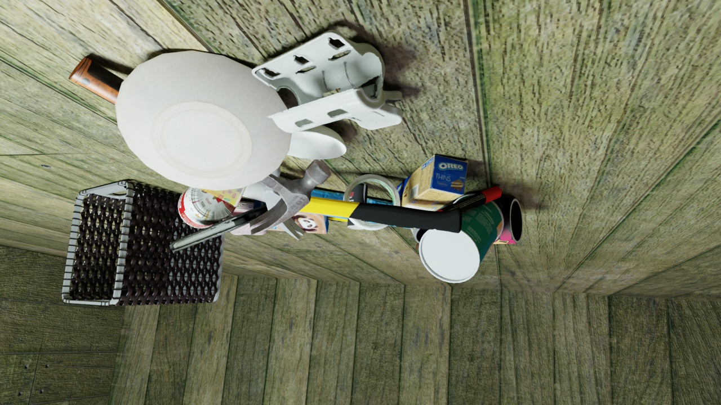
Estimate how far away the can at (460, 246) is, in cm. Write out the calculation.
Edge pixels: (420, 260), (503, 220)
Physical size ~ 15.4 cm
Size in the image = sqrt((503 - 420)**2 + (260 - 220)**2) = 92 px
Focal length ~ 520 px
Depth = focal length * physical size / size in the image = 520 * 15.4 / 92 = 87.0 cm
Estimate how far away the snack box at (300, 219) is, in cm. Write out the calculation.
Edge pixels: (254, 207), (328, 223)
Physical size ~ 16.4 cm
Size in the image = sqrt((328 - 254)**2 + (223 - 207)**2) = 76 px
Depth = focal length * physical size / size in the image = 520 * 16.4 / 76 = 112.2 cm
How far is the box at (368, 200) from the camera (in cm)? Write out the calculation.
Edge pixels: (311, 195), (399, 196)
Physical size ~ 17.6 cm
Size in the image = sqrt((399 - 311)**2 + (196 - 195)**2) = 88 px
Depth = focal length * physical size / size in the image = 520 * 17.6 / 88 = 104.0 cm
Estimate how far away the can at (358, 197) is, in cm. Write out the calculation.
Edge pixels: (359, 183), (356, 229)
Physical size ~ 8.2 cm
Size in the image = sqrt((359 - 356)**2 + (229 - 183)**2) = 46 px
Depth = focal length * physical size / size in the image = 520 * 8.2 / 46 = 92.7 cm
